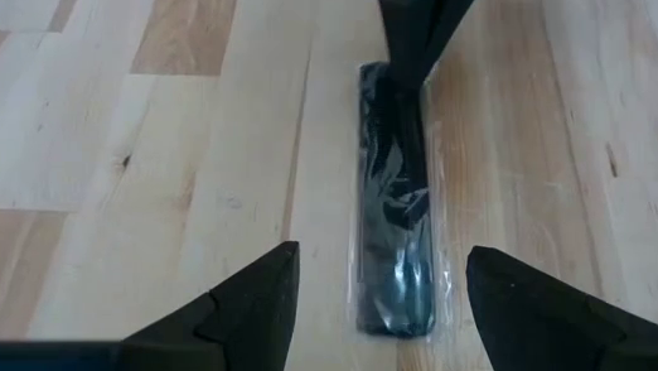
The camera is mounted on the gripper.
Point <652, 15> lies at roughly 20.6 centimeters from the camera.
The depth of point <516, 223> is 16.3 centimeters.
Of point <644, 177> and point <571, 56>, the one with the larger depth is point <571, 56>.
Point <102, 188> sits 18.0 centimeters from the camera.
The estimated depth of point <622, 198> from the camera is 16.5 centimeters.
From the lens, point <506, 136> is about 18.0 centimeters away.
